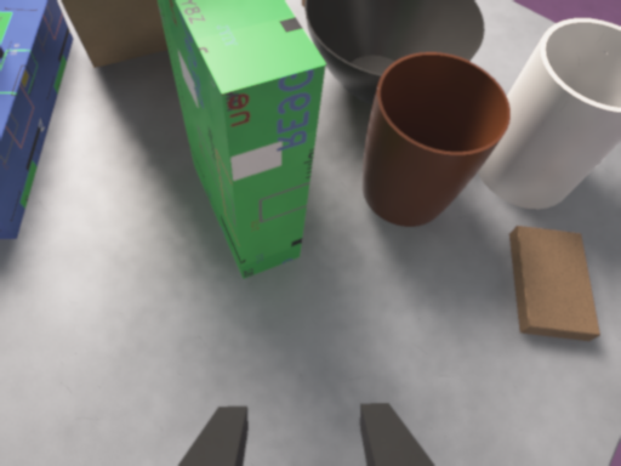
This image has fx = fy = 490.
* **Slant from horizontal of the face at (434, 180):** 88 deg
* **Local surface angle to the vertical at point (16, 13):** 90 deg
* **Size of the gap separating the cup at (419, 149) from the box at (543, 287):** 4.9 centimetres
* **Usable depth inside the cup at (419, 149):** 9.2 centimetres
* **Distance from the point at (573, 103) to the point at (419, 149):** 10.0 centimetres
